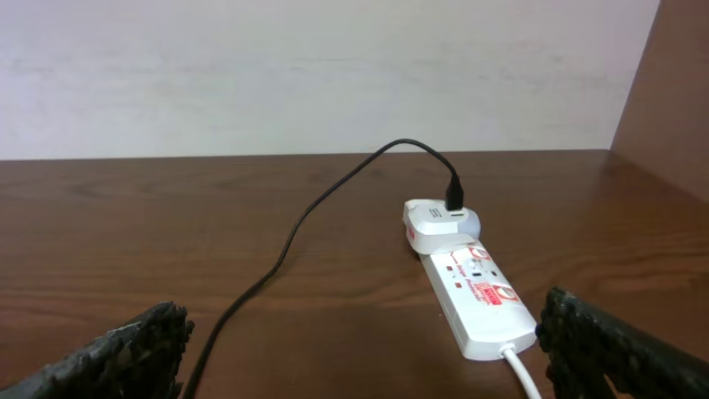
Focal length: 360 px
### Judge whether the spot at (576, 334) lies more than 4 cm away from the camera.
Yes

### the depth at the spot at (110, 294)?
Somewhere near 33.1 cm.

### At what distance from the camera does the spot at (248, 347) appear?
Somewhere near 28.6 cm.

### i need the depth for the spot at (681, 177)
54.0 cm or so.

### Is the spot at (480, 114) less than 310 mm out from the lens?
No

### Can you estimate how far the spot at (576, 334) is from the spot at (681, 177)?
64.9 cm or so.

